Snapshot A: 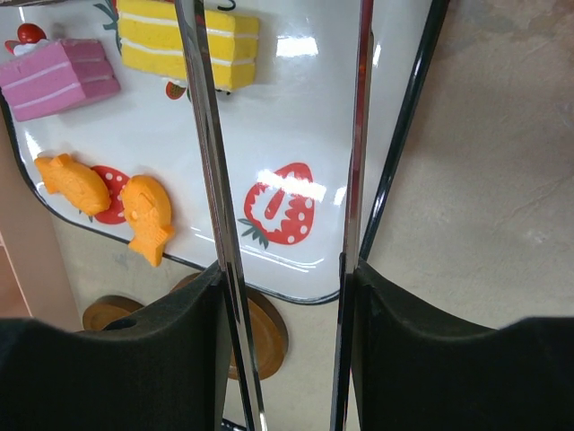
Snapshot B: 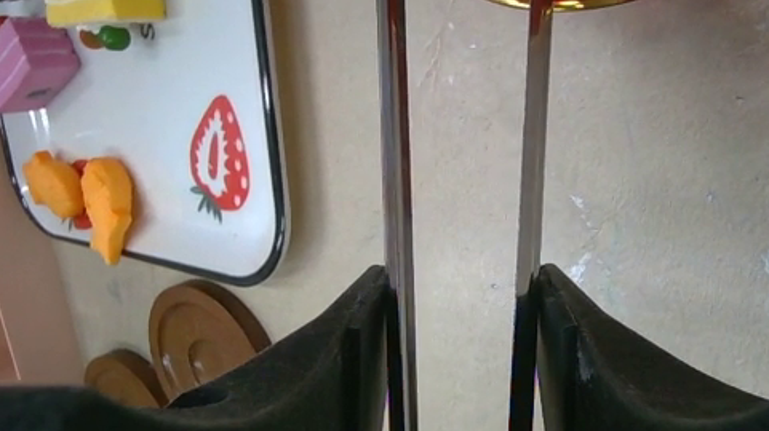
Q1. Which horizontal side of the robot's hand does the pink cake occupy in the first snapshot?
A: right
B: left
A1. B: left

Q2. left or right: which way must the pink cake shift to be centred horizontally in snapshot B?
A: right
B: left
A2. A: right

